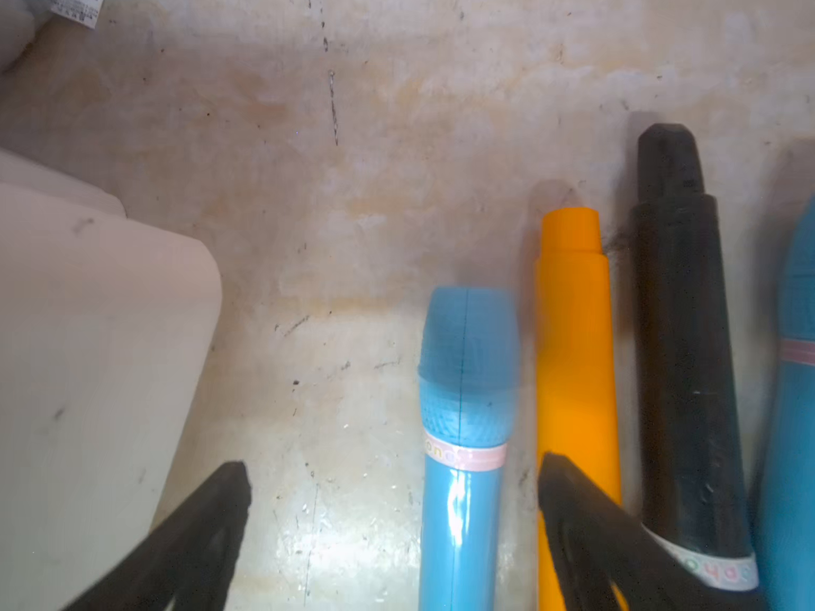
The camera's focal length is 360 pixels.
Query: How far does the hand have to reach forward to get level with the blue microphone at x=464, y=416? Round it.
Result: 5 centimetres
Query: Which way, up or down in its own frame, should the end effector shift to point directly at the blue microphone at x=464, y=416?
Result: Down
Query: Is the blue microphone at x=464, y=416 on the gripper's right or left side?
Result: Right
